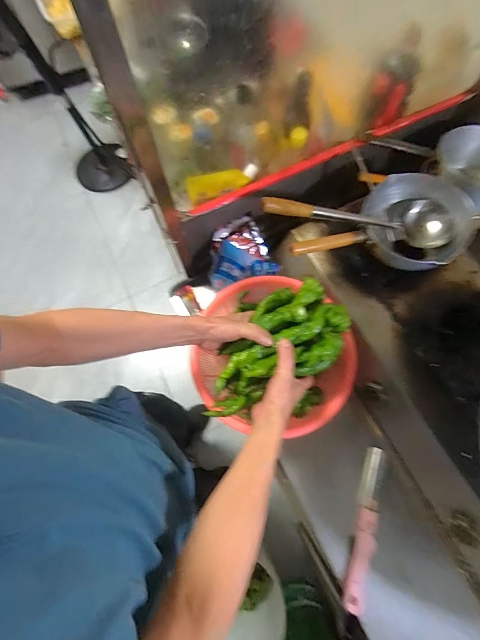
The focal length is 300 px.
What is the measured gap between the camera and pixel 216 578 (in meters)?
0.309

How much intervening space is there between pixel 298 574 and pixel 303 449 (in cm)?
81.7

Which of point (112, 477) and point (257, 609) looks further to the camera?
point (257, 609)

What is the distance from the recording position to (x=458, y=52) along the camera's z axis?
2.113 ft

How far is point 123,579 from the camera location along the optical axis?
0.253m

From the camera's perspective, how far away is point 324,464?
629 mm

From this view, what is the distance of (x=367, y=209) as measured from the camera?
673 mm

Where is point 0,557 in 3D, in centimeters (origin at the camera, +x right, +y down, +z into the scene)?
(-14.1, 13.9, 17.4)

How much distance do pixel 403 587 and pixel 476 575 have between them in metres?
0.131

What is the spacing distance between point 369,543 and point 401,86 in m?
0.919

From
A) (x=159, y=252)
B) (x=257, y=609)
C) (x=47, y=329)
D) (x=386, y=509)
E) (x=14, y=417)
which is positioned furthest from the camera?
(x=159, y=252)

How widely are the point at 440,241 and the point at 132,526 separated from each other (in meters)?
0.713

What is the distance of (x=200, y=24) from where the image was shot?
0.942m

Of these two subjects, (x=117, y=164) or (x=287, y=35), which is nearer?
(x=287, y=35)

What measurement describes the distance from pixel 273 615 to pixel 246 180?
1.294 m

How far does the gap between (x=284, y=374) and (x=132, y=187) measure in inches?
71.68

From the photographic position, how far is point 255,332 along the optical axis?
0.482 m

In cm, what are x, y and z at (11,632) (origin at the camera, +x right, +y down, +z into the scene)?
(-12.5, 16.9, 16.1)

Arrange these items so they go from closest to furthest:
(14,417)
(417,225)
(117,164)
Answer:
(14,417) → (417,225) → (117,164)

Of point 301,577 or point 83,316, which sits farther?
point 301,577

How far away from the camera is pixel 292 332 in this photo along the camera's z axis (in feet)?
1.628

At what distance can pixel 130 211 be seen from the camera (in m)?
1.828

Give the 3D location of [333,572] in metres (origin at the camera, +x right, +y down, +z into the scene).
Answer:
(0.176, 0.480, 0.579)
